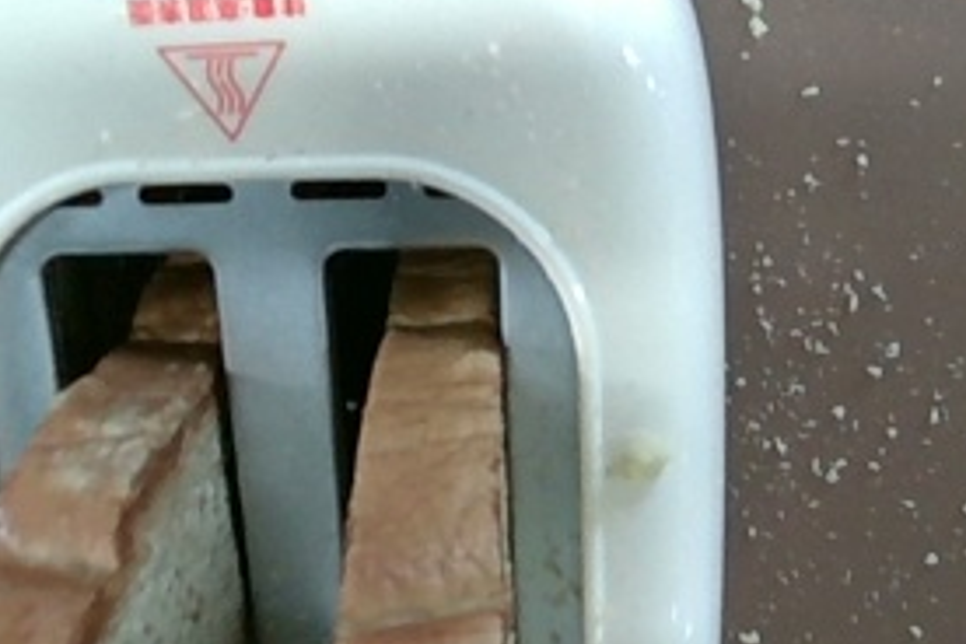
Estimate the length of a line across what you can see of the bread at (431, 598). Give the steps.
Real span ≈ 1.9 cm
Edges: (341, 598), (512, 598)
Span in pixels = 512 - 341 = 171 px
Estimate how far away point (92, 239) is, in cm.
19.5
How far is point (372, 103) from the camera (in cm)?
18.2
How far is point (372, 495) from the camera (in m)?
0.16
